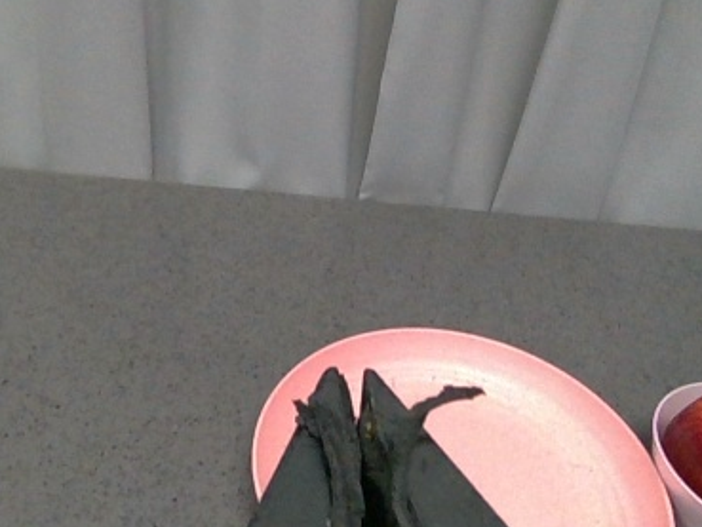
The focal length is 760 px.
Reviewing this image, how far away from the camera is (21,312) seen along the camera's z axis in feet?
1.775

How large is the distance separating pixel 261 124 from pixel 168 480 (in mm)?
364

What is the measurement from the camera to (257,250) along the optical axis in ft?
2.111

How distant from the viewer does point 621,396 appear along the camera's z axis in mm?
546

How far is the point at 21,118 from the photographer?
2.262ft

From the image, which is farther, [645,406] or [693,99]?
[693,99]

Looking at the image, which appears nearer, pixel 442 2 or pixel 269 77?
pixel 442 2

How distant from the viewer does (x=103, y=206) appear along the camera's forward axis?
2.215ft

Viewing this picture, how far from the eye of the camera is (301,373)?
47.8 cm

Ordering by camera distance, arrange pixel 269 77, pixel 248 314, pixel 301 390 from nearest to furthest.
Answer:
pixel 301 390 < pixel 248 314 < pixel 269 77

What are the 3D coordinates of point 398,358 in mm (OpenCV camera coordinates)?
(31, 63, 517)

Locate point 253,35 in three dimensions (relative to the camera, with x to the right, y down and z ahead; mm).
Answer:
(-84, -198, 647)

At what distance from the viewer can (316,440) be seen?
8.3cm

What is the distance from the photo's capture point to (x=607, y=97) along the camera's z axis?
0.668m

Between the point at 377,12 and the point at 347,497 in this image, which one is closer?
the point at 347,497

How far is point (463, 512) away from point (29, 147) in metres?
0.722

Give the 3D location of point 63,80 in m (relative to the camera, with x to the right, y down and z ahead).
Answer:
(-0.262, -0.167, 0.666)

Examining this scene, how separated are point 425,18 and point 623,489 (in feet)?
1.256

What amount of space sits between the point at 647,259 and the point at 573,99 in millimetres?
158

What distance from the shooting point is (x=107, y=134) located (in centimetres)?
69.6

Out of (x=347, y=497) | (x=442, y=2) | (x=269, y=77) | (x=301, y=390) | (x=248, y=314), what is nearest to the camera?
(x=347, y=497)

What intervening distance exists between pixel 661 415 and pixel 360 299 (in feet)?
0.746

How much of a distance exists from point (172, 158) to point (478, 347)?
1.184 feet
